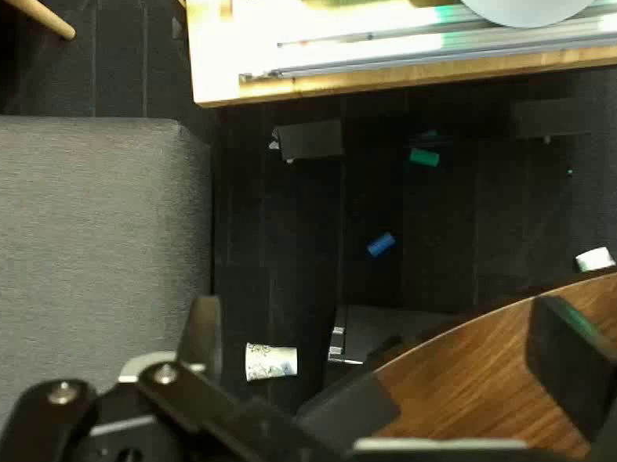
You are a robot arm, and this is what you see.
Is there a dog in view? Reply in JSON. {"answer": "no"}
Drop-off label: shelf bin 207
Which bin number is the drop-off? Bin 207
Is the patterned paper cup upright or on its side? The cup is lying on its side.
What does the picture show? A gripper's view down onto a dark floor with a patterned paper cup and small blue and green objects, between grey upholstered furniture and wooden surfaces.
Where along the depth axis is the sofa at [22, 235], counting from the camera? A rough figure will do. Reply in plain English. The sofa at [22, 235] appears at a camera distance of 101cm.
